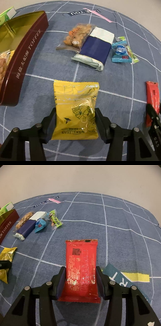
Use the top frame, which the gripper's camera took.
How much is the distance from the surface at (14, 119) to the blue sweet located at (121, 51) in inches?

9.8 in

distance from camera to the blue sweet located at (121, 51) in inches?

5.7 in

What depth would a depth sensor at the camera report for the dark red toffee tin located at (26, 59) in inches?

5.1 in

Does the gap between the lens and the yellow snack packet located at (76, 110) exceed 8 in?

no

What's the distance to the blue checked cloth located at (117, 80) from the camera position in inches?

5.9 in

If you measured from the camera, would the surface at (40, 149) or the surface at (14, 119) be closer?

the surface at (40, 149)

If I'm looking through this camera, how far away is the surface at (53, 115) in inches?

3.5 in

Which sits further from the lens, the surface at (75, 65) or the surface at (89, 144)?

the surface at (75, 65)

